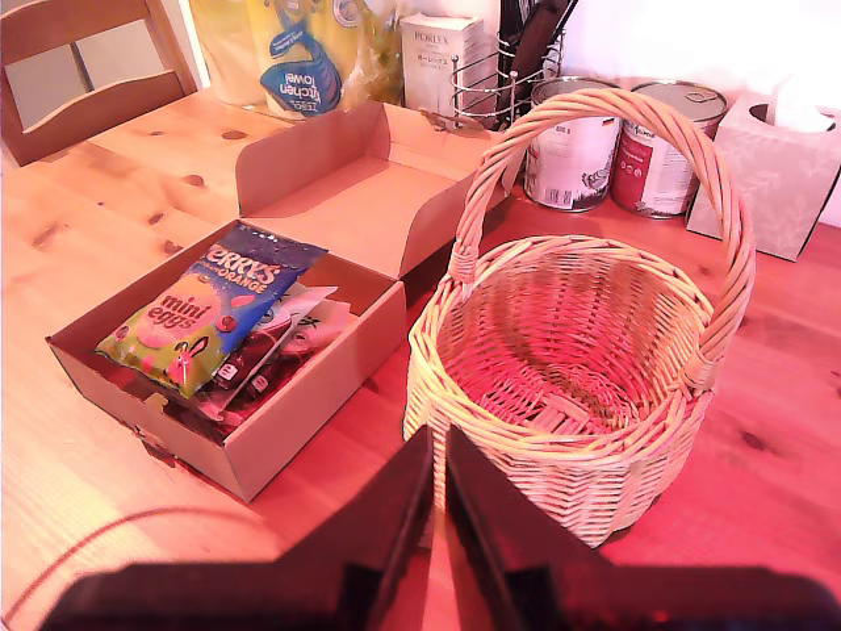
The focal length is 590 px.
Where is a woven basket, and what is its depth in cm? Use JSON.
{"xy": [570, 351], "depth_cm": 48.7}
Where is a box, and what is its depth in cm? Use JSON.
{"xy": [369, 184], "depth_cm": 64.2}
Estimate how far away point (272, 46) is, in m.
0.804
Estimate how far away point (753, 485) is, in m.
0.416
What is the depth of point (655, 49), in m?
0.661
